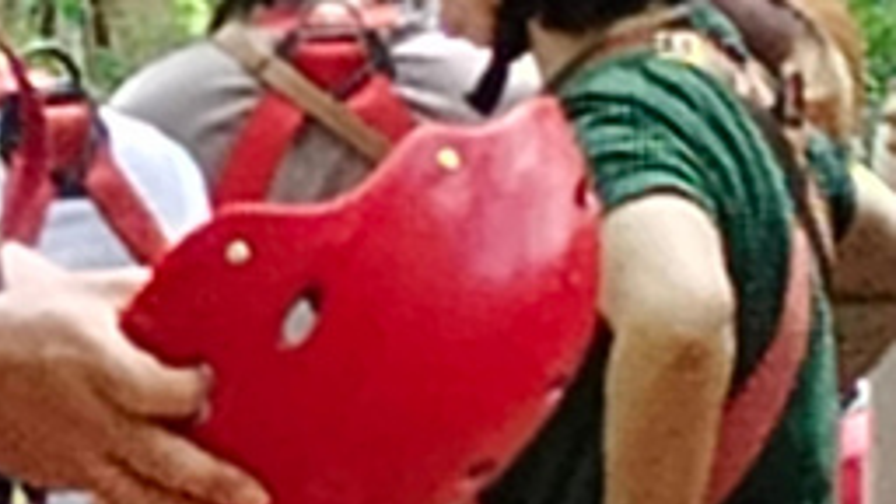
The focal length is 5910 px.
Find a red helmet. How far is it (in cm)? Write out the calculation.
Pixel: (390, 327)
Edges: (211, 449), (589, 187)
Span in the image = √((589 - 211)² + (449 - 187)²) = 460 px
Physical span ≈ 22.3 cm
Depth = focal length · physical span / span in the image = 5910 · 22.3 / 460 = 286.5 cm
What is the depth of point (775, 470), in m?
4.06
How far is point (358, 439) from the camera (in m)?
2.87
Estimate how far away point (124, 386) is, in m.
2.82
